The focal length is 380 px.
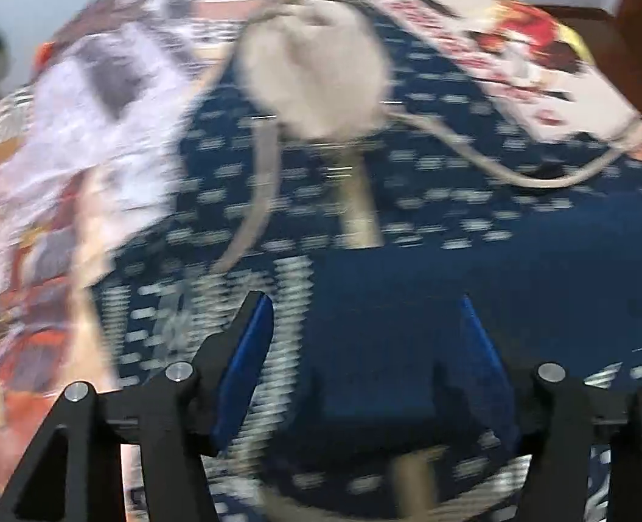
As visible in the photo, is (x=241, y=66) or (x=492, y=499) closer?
(x=492, y=499)

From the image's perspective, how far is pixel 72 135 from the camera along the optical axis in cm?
36.2

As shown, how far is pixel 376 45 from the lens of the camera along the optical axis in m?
0.282

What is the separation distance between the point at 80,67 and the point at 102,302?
34.0cm

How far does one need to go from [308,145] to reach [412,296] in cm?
12.6

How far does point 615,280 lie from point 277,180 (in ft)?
0.800

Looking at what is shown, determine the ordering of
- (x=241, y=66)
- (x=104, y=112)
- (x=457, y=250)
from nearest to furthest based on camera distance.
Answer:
1. (x=457, y=250)
2. (x=241, y=66)
3. (x=104, y=112)

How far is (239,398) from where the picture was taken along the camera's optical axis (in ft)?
0.283

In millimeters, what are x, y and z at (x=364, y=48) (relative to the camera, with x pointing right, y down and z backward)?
(34, -178, -278)

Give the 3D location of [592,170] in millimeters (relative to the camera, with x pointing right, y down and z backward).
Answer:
(209, -64, -228)

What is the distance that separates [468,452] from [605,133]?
1.012ft

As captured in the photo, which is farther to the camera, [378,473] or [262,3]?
[262,3]

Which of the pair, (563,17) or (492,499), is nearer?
(492,499)

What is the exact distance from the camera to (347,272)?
24.4 cm

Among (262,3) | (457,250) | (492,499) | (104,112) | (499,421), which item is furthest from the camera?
(262,3)

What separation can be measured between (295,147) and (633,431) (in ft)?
0.821

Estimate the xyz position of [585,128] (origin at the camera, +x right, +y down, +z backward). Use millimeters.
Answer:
(248, -118, -271)

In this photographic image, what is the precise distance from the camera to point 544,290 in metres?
0.205

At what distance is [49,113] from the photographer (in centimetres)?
37.2

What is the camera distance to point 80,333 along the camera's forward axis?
0.268 metres

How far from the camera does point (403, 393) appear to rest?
0.663 ft

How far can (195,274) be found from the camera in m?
0.270

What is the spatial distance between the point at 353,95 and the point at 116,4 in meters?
0.479
